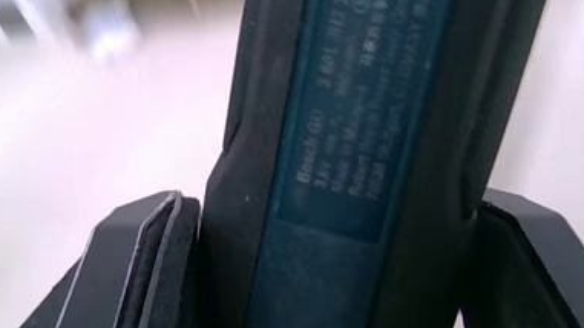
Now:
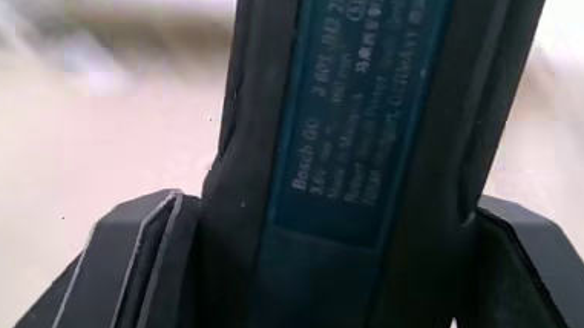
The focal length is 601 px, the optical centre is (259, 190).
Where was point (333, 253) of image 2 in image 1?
moved
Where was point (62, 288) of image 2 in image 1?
on the gripper
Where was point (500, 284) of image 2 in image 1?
on the gripper
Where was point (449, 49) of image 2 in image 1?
on the gripper
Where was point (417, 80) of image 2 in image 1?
on the gripper
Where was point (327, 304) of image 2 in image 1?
moved
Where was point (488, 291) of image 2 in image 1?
on the gripper
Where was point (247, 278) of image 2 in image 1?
on the gripper
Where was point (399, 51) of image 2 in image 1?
on the gripper
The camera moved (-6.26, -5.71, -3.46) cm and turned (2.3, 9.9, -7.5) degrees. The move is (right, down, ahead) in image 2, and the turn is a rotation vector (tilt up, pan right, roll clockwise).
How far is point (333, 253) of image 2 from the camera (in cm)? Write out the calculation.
Match in image 1: it moved, so can't triangulate
Depth by eye ~ 7.0 cm
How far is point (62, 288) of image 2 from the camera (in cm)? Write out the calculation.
Match in image 1: it moves with the camera, so can't triangulate
Depth by eye ~ 6.6 cm
